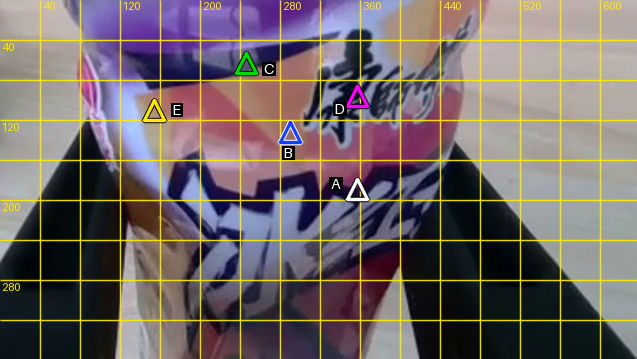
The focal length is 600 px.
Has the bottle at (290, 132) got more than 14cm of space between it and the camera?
nope
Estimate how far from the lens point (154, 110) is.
7.4cm
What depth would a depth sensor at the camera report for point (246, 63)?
6.9cm
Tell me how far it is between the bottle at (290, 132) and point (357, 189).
1.4cm
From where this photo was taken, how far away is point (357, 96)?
7.4cm
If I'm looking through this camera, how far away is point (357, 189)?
8.4cm
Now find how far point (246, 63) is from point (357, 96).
1.4cm
